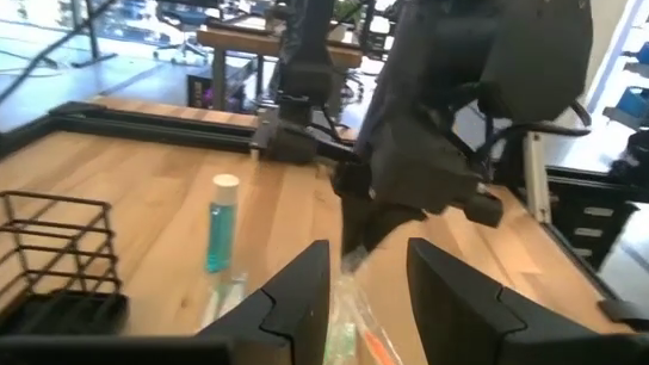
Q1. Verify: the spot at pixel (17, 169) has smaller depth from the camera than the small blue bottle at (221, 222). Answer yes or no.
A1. No.

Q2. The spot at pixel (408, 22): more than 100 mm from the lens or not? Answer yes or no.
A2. Yes.

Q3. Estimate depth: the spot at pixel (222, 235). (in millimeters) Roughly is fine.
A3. About 352 mm.

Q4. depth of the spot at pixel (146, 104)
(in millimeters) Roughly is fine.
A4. About 740 mm.

